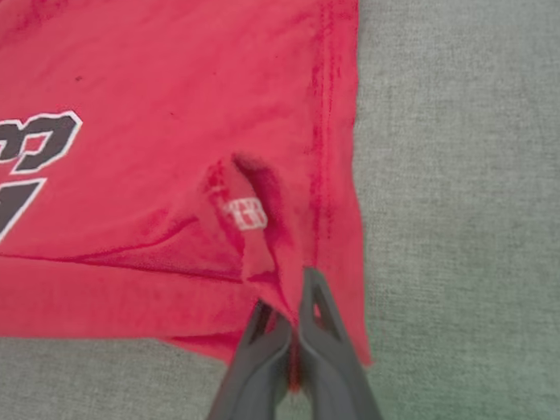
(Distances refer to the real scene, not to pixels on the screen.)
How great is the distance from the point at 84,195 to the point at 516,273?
0.166m

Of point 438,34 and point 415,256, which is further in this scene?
point 438,34

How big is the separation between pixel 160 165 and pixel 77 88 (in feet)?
0.285

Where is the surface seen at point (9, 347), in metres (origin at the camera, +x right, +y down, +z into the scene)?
(-0.112, 0.057, 0.162)

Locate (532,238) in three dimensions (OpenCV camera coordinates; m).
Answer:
(0.085, 0.010, 0.133)

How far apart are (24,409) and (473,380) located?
0.533 ft

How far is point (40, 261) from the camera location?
144mm

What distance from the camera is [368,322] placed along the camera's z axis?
13.3cm

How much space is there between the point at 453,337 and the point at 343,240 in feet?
0.153

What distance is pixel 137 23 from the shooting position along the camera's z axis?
230mm

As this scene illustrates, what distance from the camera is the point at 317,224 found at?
5.26 inches

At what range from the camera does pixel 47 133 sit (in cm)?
19.5

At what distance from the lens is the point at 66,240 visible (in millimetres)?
150

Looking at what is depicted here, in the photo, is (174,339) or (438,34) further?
(438,34)

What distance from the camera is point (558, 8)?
0.179 meters

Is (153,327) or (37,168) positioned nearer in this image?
(153,327)

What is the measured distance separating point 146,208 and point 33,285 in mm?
47

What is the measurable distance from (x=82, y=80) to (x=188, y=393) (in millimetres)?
170

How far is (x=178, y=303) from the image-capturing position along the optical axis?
0.131 meters

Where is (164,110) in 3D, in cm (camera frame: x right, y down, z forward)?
(-5.4, -4.6, 18.4)

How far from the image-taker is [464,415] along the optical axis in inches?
4.63
